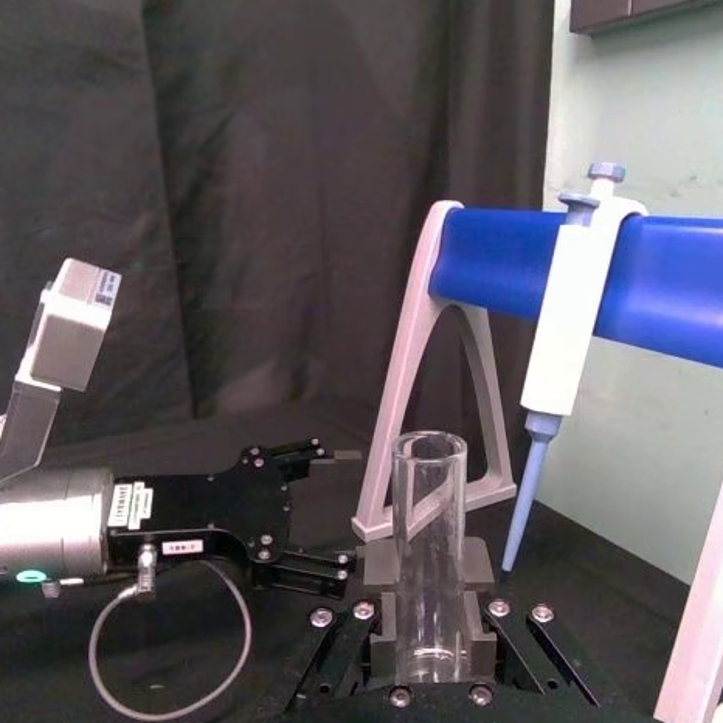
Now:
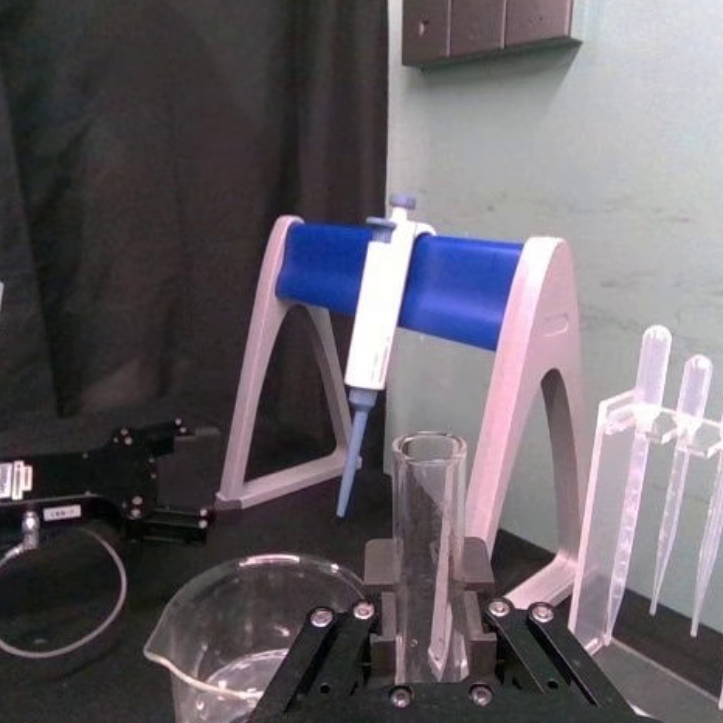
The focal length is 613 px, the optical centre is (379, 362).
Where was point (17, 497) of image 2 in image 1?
[135, 526]
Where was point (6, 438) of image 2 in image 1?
[140, 439]
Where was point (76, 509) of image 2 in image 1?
[198, 544]
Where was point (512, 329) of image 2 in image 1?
out of view
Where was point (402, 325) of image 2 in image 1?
[598, 332]
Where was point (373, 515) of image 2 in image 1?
[531, 563]
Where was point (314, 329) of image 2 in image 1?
[470, 334]
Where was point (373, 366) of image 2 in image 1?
[559, 386]
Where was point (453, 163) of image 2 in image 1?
[629, 143]
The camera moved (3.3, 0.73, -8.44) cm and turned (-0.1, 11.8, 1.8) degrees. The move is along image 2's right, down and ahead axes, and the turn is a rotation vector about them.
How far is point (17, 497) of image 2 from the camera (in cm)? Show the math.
Match in image 1: (135, 526)
Lens distortion: small
Without the rotation = (135, 526) rotated by (0.1, -11.8, -1.8) degrees = (-20, 554)
Shift in y = 554 − 497 = 57 px
Pixels from centre = 554 − 362 = 192 px
Depth = (focal length × move down − pixels from centre × move ahead) / shift = (613 × 0.73 − 192 × (-8.44)) / 57 = (447.49 − (-1620.48)) / 57 = 2067.97 / 57 = 36.3 cm
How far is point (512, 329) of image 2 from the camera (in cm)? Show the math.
Match in image 1: out of view, so can't triangulate
Depth ≈ 36.5 cm
